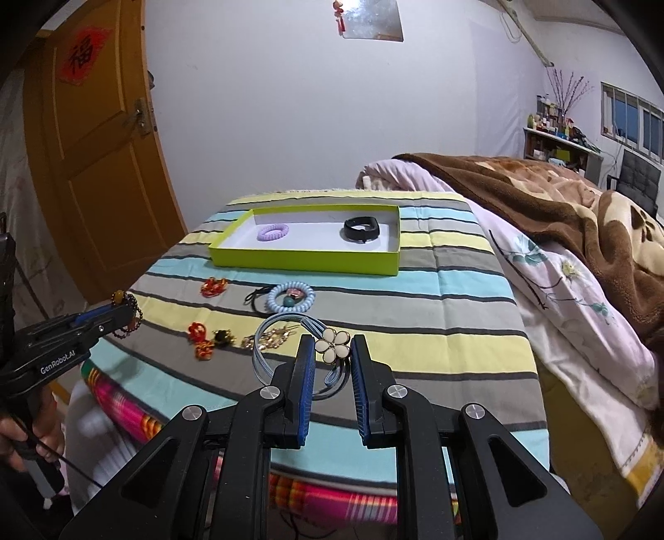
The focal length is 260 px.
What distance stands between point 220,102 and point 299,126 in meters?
0.468

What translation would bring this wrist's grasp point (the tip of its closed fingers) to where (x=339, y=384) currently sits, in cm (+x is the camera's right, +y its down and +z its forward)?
(0.4, 2.0, -0.2)

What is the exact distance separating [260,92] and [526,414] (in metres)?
1.525

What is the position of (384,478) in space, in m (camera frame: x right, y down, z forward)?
(0.037, 0.134, 0.130)

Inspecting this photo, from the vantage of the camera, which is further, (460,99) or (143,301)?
(460,99)

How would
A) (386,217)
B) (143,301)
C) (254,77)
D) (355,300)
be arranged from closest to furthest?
(355,300), (143,301), (386,217), (254,77)

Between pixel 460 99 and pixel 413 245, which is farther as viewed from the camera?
pixel 460 99

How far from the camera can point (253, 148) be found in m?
1.234

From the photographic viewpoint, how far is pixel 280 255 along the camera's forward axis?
12.88 inches

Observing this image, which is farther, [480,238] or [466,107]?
[466,107]

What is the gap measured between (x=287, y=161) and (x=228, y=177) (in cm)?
35.3

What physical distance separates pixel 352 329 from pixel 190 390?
0.566 ft

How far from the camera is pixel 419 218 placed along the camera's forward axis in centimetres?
42.9

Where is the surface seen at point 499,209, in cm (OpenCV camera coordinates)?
(44.2, -18.2, 54.5)

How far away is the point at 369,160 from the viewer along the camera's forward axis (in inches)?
56.43

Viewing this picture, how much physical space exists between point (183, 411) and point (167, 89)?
1.577 m

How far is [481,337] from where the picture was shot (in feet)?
0.704

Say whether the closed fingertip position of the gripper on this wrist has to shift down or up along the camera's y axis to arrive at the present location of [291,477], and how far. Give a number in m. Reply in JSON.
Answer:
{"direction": "down", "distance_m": 0.101}

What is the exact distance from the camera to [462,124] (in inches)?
54.75

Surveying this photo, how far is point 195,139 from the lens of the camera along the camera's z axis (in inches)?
43.64

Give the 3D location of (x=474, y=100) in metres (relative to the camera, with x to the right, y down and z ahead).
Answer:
(1.042, -1.289, 1.290)

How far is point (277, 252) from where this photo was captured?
1.069 feet

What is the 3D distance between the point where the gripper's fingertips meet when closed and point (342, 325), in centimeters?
12.8

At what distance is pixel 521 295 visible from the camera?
385 mm

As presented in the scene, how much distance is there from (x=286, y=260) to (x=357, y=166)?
51.50 inches

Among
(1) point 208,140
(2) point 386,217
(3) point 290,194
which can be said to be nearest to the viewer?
(2) point 386,217

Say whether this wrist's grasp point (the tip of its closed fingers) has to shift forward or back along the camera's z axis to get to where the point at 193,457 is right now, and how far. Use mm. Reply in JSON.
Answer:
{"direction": "back", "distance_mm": 83}
